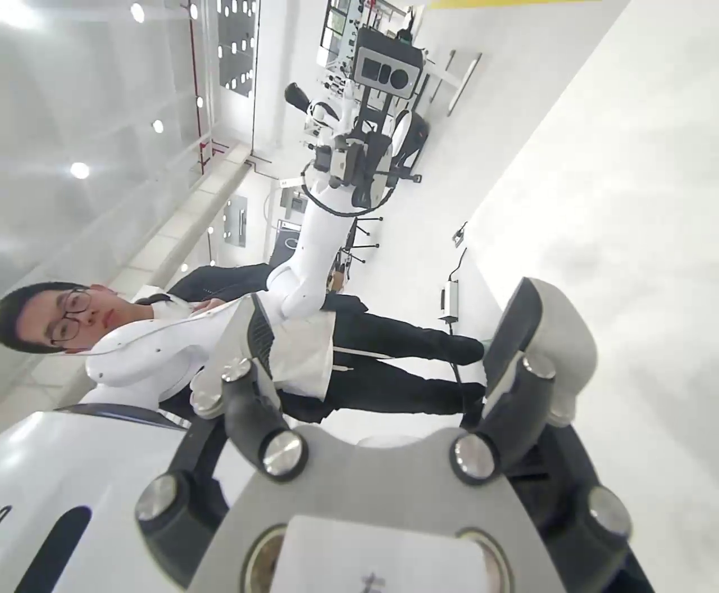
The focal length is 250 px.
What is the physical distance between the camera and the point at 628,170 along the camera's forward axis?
333 mm

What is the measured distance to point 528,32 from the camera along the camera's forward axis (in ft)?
5.303

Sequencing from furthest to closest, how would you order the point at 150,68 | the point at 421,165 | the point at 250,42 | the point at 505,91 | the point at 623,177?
the point at 250,42, the point at 150,68, the point at 421,165, the point at 505,91, the point at 623,177

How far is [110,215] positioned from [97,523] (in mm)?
5108

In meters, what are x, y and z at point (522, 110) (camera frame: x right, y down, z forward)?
(0.856, -1.012, 1.519)

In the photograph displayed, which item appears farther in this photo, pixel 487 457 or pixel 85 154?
pixel 85 154

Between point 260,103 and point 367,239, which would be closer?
point 367,239

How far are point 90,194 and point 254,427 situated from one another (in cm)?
514.8

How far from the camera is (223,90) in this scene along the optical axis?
515.6 centimetres

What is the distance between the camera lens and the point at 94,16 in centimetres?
283.6

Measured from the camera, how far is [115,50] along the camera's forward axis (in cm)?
318.1

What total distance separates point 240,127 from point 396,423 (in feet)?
21.857

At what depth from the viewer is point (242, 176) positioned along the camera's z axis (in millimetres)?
5481

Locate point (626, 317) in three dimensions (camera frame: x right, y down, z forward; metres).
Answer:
(0.293, 0.048, 0.300)

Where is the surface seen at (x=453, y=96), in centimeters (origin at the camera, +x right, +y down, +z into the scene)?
(66.9, -167.0, 230.8)

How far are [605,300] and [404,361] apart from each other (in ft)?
6.376

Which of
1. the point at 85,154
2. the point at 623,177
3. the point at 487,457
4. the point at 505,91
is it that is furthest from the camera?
the point at 85,154

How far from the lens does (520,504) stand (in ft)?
0.161

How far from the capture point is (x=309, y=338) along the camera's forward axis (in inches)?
30.30

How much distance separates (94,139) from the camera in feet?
10.460

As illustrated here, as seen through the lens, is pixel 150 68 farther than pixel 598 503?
Yes

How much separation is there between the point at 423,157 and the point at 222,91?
5.096 metres

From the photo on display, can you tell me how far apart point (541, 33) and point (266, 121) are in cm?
572.7
